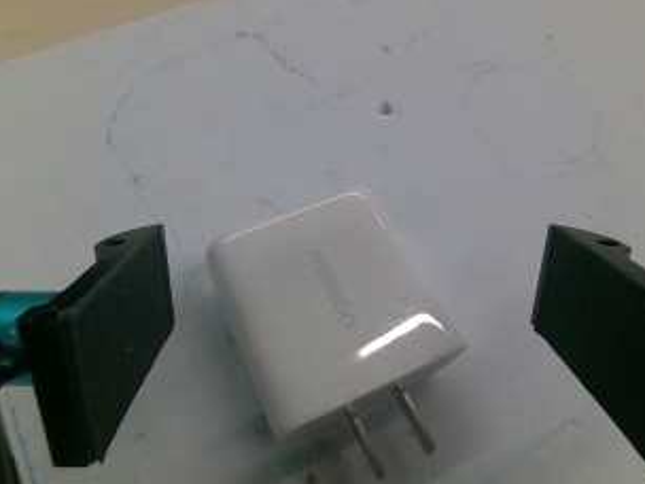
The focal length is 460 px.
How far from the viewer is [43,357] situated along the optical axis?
0.065 m

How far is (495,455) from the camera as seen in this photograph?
0.115 m

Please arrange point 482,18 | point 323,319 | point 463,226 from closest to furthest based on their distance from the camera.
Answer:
point 323,319 < point 463,226 < point 482,18

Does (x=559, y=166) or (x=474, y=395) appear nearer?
(x=474, y=395)

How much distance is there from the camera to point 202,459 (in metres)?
0.111

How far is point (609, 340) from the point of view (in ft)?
0.270

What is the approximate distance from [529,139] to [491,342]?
0.265 ft

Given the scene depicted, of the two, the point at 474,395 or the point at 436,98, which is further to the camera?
the point at 436,98

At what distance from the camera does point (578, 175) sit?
161 mm

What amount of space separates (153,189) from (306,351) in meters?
0.083

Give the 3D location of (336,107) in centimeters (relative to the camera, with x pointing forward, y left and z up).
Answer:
(17.2, -0.5, 5.0)

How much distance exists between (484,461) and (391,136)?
10.6cm

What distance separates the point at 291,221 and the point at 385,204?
4.5 cm

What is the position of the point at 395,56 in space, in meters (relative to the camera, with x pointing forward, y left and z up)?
(0.187, -0.029, 0.075)

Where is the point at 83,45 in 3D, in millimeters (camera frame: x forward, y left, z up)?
(183, 96, 79)

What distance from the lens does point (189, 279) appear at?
0.441 feet

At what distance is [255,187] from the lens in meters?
0.152

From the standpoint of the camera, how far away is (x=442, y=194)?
15.4 cm

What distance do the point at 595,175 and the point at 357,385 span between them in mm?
120

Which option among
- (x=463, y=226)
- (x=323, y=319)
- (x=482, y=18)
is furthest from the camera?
(x=482, y=18)

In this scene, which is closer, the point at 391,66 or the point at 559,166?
the point at 559,166

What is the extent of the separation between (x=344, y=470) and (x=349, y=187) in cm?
8.5

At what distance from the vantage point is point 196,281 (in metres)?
0.134
